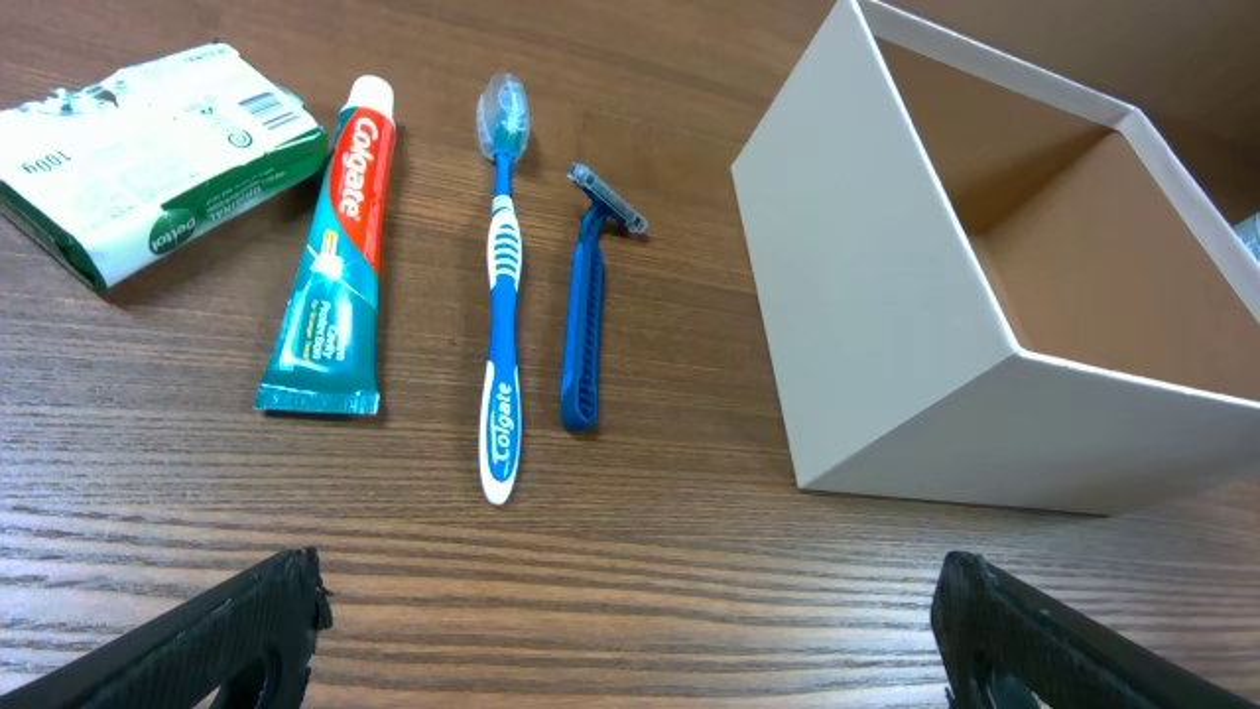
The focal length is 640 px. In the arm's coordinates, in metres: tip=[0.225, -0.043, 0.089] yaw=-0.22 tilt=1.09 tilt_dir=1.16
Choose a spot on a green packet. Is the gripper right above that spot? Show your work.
Green packet: pixel (142, 156)
Where the gripper would land: (495, 674)
Error right in the image ≈ -0.128 m
Error up in the image ≈ 0.129 m
Image right, in the arm's axes = (cos(yaw), sin(yaw)) = (cos(-0.22), sin(-0.22)) = (0.976, -0.218)
Image up, in the arm's axes = (-sin(yaw), cos(yaw)) = (0.218, 0.976)
Move = error right * image right + error up * image up = -0.128 * (0.976, -0.218) + 0.129 * (0.218, 0.976) = (-0.097, 0.154) m
New position = tip + move = (0.225, -0.043) + (-0.097, 0.154) = (0.128, 0.111) m
Length of the move = sqrt((-0.097)^2 + 0.154^2) = 0.182 m
Lined up (within 0.02 m)? 0.182 >= 0.02, so no
